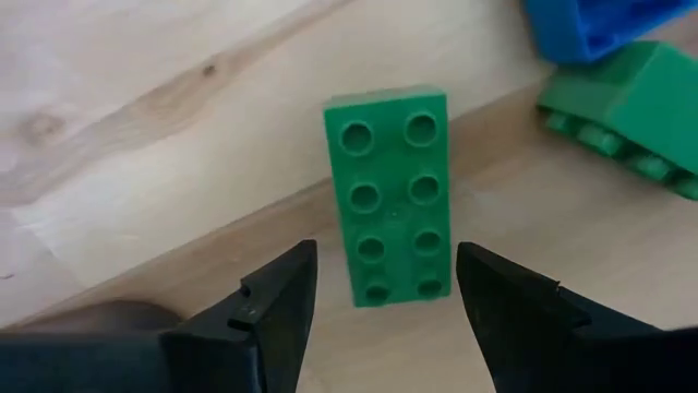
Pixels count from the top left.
Sweeping the gripper from the image's left edge toward its right edge, which object does it meet first, the green two-by-four block @ (x=388, y=191) or the blue block @ (x=594, y=25)?
Answer:
the green two-by-four block
Someone behind the camera has a finger on the green two-by-four block @ (x=388, y=191). Should I tell them to slide it left or right to reach the blue block @ (x=594, y=25)?
Answer:
right
Suppose the wrist-camera picture is spun 180 degrees. Of the blue block @ (x=594, y=25) or the green two-by-four block @ (x=388, y=191), which ends up closer to the image's top?
Answer:
the green two-by-four block
